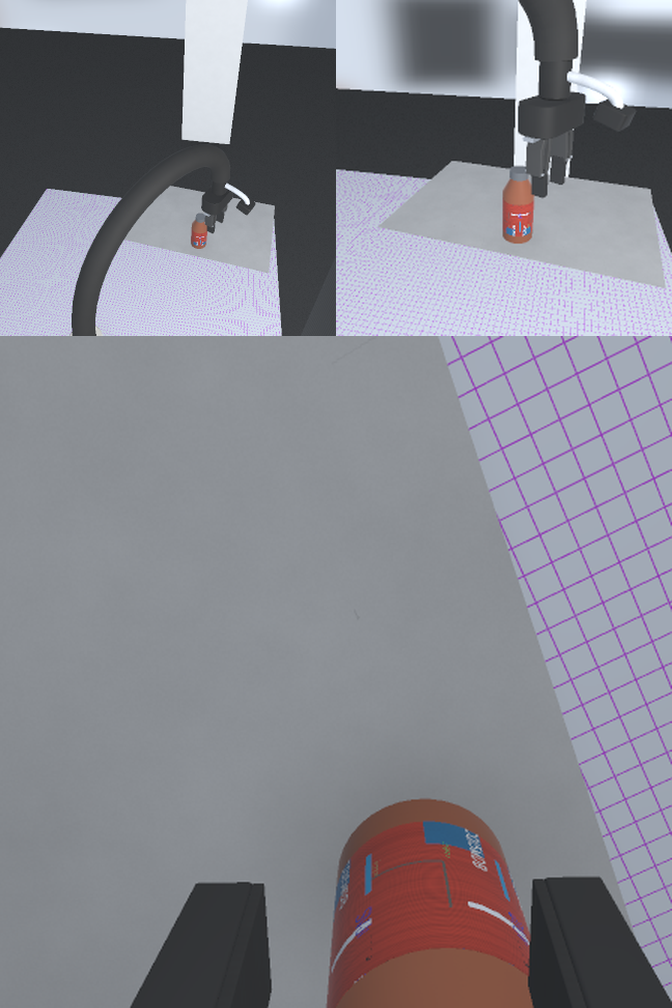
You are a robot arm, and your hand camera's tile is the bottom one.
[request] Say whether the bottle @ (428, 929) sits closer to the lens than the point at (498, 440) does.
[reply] Yes.
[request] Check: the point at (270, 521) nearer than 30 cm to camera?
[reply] Yes.
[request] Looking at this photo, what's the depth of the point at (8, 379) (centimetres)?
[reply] Approximately 21.2 cm.
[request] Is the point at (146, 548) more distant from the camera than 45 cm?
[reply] No.
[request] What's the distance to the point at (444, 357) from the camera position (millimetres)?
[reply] Approximately 205 mm.
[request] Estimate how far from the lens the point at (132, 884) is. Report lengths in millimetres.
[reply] Approximately 250 mm.
